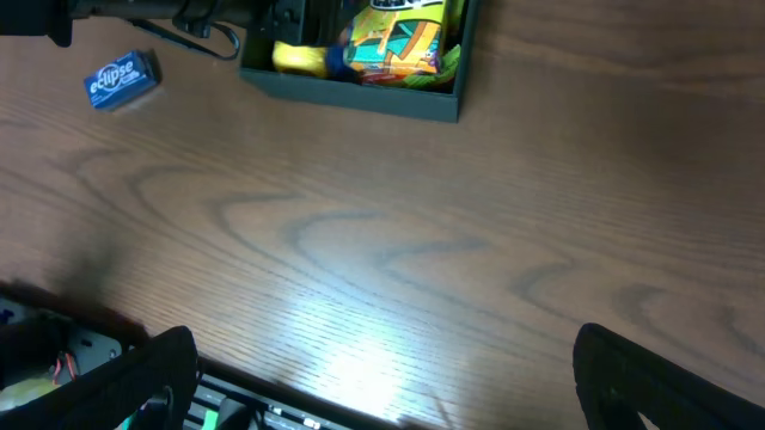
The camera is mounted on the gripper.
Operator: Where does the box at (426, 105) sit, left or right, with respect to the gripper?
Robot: I'd say right.
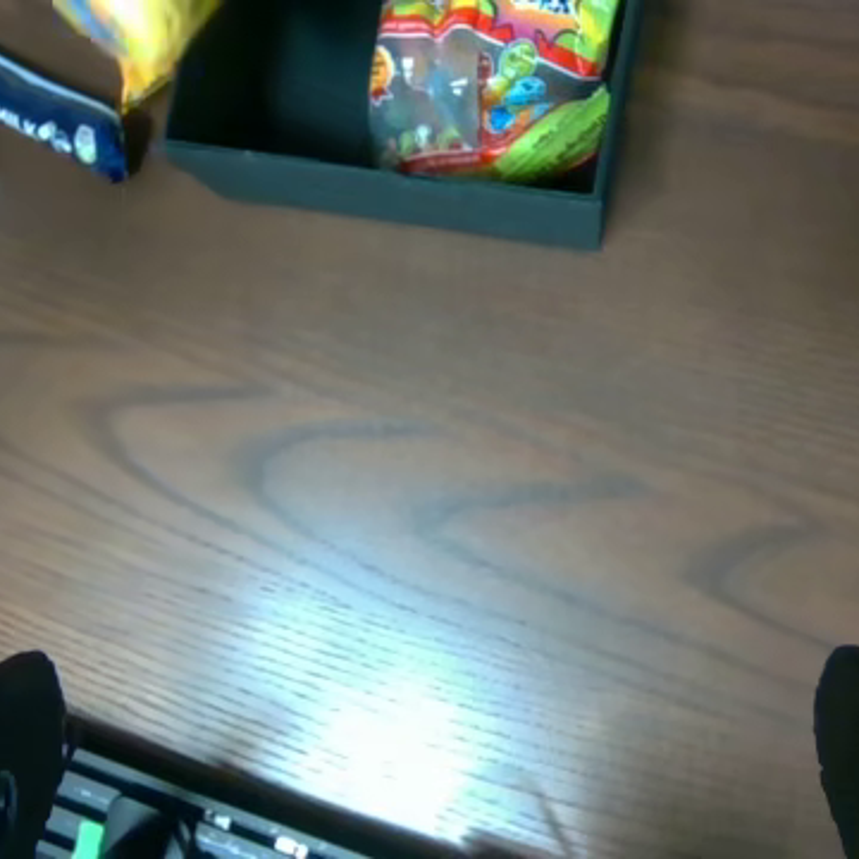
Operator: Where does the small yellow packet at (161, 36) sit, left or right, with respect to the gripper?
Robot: I'd say left.
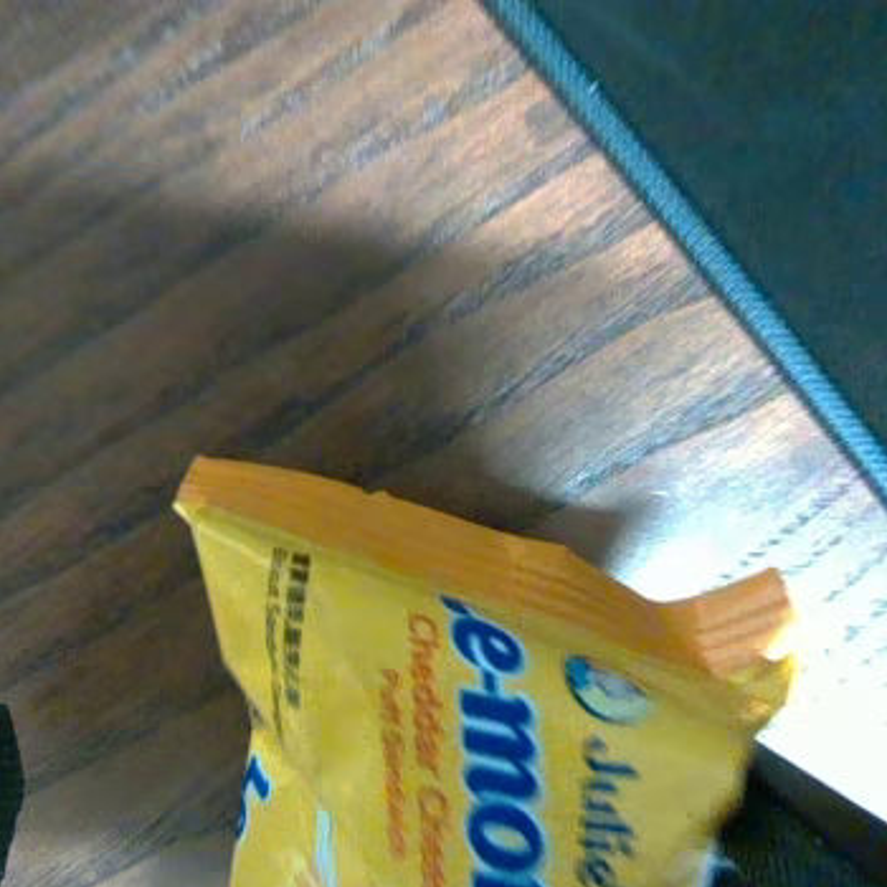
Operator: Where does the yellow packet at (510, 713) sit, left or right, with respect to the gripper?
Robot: I'd say right.
